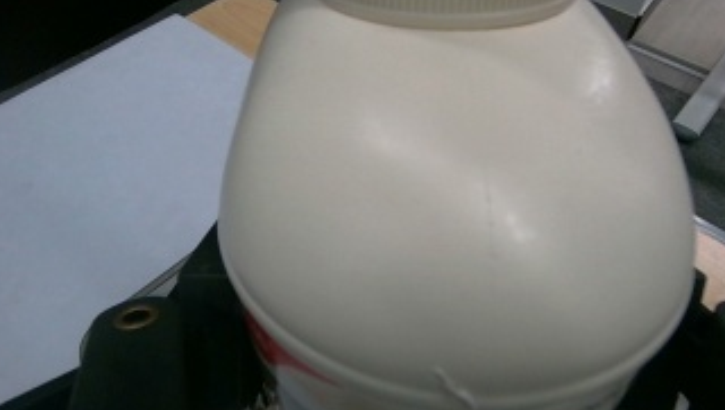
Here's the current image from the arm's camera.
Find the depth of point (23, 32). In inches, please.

Roughly 45 inches.

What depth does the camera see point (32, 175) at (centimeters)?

About 32 centimeters.

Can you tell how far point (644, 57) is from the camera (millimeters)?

Maybe 1366 millimeters.

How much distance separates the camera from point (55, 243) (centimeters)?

29 centimeters or so.

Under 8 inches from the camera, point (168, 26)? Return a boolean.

false

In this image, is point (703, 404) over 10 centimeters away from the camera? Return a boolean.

false

